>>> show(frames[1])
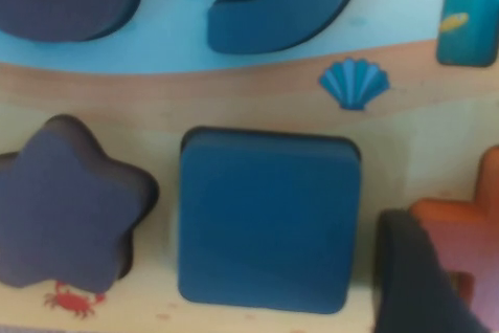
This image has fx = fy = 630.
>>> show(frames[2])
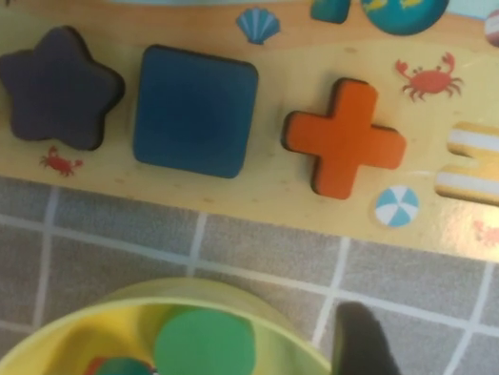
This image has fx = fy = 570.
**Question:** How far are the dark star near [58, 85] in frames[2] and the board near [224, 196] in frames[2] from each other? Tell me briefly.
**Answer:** Approximately 5.9 cm.

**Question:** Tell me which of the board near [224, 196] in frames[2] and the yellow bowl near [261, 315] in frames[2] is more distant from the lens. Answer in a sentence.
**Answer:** The board is deeper.

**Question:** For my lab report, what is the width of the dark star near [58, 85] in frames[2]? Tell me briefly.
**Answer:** The dark star near [58, 85] in frames[2]: about 3.3 cm.

